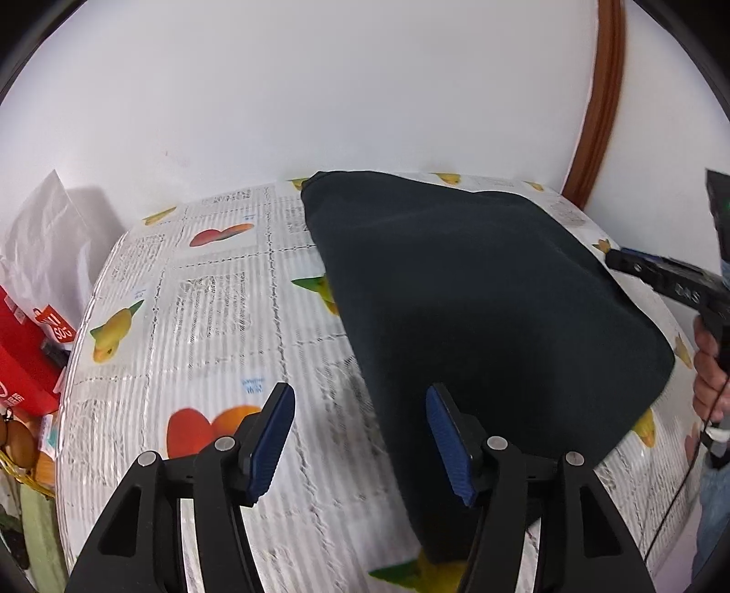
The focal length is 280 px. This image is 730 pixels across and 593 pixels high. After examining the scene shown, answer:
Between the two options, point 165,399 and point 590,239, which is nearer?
point 165,399

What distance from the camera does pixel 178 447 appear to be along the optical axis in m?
0.15

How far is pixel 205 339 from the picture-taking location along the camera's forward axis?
0.684 feet

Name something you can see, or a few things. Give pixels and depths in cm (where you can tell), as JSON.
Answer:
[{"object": "fruit-and-newsprint cloth", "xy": [205, 297], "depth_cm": 23.8}, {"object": "white bag", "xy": [50, 236]}, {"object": "dark folded garment", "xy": [479, 297]}, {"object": "red box", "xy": [23, 356]}]

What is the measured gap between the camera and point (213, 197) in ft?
1.21

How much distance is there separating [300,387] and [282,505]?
0.273 feet

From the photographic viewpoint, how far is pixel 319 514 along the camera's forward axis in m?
0.13

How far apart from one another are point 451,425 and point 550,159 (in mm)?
678

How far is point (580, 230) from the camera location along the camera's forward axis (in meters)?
0.42

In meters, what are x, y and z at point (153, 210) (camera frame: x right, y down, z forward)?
(-0.347, -0.173, 0.348)

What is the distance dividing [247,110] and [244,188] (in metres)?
0.13

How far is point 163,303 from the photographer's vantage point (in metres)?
0.23

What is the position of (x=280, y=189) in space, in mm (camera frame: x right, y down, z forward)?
(-121, -187, 377)

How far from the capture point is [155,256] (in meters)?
0.28

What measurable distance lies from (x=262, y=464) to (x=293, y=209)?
1.080 ft

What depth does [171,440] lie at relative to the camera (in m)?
0.15

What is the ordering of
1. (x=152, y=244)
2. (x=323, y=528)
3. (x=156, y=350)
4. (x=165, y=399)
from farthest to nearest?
(x=152, y=244) > (x=156, y=350) > (x=165, y=399) > (x=323, y=528)

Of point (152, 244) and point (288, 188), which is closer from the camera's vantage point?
point (152, 244)
